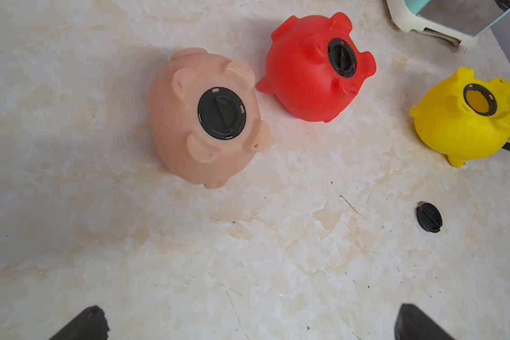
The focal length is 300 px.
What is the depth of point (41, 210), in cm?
26.9
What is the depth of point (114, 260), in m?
0.27
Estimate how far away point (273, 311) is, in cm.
30.4
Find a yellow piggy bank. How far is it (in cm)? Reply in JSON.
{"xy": [464, 117], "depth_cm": 37.4}
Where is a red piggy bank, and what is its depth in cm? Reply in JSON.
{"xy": [317, 68], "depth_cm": 31.4}
